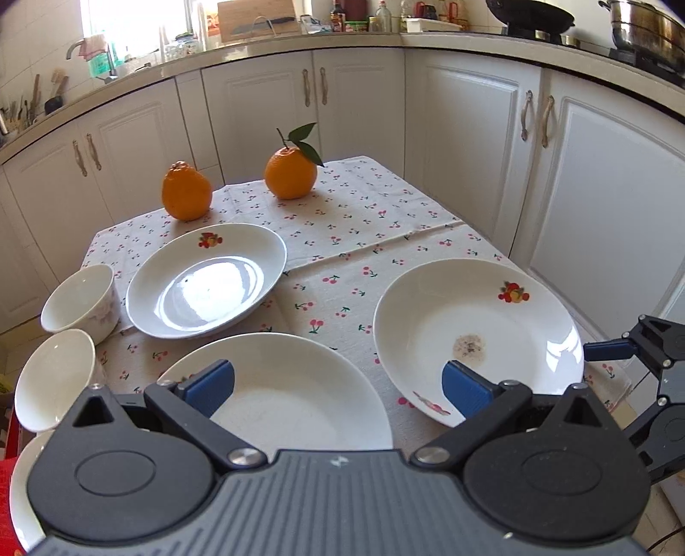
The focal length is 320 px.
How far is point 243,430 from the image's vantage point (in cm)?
21.0

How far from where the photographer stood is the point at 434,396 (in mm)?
224

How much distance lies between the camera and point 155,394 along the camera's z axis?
8.1cm

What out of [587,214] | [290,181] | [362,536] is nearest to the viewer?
[362,536]

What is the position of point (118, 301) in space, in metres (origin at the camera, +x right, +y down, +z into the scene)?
(-0.244, 0.016, 0.292)

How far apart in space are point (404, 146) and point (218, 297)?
1.20m

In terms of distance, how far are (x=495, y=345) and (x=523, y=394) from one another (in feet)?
0.62

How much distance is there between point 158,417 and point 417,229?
37.1 cm

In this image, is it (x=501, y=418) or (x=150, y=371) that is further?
(x=150, y=371)

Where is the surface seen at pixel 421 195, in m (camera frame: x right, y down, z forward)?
(0.132, -0.147, 0.482)

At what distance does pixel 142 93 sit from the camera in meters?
0.74

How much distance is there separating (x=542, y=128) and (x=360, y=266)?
68.4 centimetres

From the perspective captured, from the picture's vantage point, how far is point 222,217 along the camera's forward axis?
461mm

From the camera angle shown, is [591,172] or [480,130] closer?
[591,172]

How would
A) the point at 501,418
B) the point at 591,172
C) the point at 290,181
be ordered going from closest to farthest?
the point at 501,418 → the point at 290,181 → the point at 591,172

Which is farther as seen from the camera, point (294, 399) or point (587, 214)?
point (587, 214)

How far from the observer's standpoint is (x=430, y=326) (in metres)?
0.27

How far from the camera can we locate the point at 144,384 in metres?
0.24

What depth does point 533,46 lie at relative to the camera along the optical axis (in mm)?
478

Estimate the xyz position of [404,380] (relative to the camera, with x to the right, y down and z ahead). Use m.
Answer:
(0.047, 0.067, 0.220)

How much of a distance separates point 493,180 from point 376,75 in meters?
0.60

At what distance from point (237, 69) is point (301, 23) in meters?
0.61

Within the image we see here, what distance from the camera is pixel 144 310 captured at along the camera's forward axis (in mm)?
286
